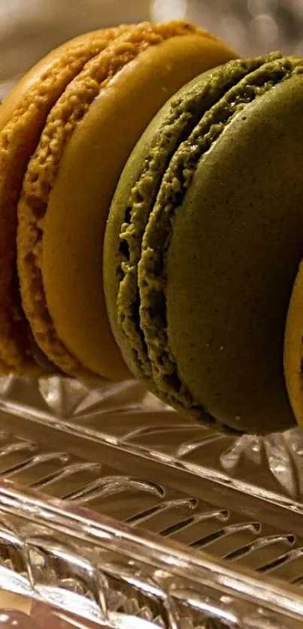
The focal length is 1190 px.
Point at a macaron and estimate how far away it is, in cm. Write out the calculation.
Position in the image: (92, 184)
Endpoints: (43, 352), (143, 25)
Size in the image = sqrt((143 - 43)**2 + (352 - 25)**2) = 342 px
Actual size ~ 4.2 cm
Distance = focal length * actual size / size in the image = 1190 * 4.2 / 342 = 14.6 cm
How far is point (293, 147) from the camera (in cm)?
13.4
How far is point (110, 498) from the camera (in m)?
0.15
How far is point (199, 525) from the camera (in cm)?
14.6
